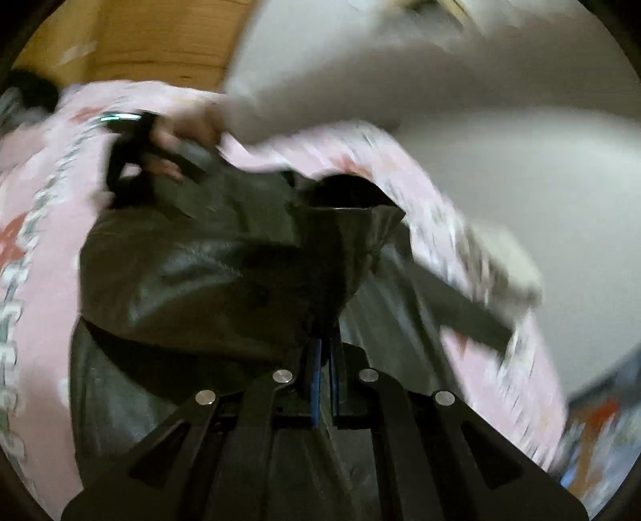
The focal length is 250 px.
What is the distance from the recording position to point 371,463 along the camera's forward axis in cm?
23.6

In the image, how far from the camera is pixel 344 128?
3.633 ft

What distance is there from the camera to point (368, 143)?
1.077 m

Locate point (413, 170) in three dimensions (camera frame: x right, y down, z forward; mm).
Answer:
(463, -486, 1107)

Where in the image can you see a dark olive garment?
(208, 273)

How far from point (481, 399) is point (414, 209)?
629mm

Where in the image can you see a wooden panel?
(160, 36)

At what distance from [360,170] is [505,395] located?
827mm

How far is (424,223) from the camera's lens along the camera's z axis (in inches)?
29.46

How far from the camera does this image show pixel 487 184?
1542 mm

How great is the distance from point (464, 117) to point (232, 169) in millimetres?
2129

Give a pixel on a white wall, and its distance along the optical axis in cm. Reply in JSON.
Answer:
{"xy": [500, 160], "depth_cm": 140.7}

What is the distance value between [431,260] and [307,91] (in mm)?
1685

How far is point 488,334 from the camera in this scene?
51.4 centimetres

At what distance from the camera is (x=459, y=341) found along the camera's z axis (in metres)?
0.475

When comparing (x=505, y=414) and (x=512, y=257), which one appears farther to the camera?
(x=512, y=257)

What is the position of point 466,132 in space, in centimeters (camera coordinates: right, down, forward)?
(124.2, -116.1, 160.0)

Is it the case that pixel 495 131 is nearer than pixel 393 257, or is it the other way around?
pixel 393 257

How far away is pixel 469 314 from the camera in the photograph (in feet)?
1.671

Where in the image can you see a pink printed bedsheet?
(43, 224)

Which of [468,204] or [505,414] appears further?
[468,204]
